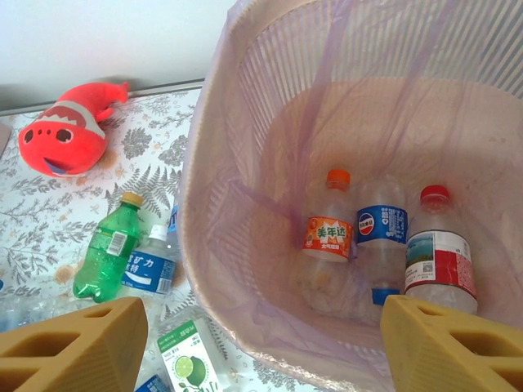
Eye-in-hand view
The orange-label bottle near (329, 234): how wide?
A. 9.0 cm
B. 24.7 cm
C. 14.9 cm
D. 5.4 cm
D
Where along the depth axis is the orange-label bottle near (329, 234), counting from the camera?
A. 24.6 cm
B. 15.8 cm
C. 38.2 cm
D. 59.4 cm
C
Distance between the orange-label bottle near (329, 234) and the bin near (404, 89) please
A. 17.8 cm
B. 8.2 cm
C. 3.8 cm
A
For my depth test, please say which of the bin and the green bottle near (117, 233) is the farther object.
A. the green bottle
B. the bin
A
